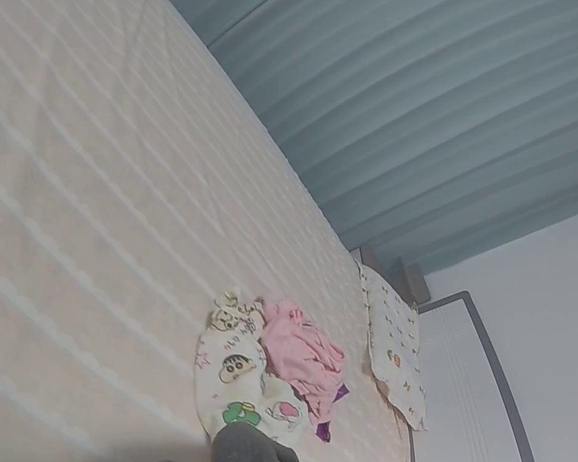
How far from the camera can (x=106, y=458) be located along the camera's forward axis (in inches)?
9.39

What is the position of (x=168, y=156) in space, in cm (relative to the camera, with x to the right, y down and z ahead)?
(-23.1, -15.2, 61.5)

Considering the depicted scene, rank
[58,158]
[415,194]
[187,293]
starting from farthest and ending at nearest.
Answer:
[415,194]
[187,293]
[58,158]

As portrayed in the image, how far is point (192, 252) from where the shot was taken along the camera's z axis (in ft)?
1.764

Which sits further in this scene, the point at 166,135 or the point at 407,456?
the point at 407,456

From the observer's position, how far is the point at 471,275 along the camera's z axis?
5.460ft

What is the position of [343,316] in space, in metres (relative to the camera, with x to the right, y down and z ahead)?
(0.185, 0.280, 1.047)

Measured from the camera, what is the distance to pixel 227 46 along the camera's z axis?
1.484 metres

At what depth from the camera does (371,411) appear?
87.4cm

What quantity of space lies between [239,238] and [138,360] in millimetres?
393

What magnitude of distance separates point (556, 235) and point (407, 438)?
142.1cm

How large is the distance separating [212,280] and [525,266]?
168.1 cm

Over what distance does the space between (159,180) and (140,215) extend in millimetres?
103

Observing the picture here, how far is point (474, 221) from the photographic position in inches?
68.29

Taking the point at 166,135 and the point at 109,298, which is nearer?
the point at 109,298

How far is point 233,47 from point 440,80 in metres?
0.967

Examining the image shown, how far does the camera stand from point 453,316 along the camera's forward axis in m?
1.468

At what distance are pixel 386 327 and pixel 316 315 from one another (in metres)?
0.471

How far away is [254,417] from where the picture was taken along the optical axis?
0.352 m

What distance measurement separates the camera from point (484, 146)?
5.037 ft

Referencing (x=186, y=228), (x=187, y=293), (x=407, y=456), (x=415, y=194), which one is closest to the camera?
(x=187, y=293)

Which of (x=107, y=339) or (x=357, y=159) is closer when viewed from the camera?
(x=107, y=339)

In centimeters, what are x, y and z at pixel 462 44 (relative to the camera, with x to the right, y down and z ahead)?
(78.1, -89.5, 134.3)
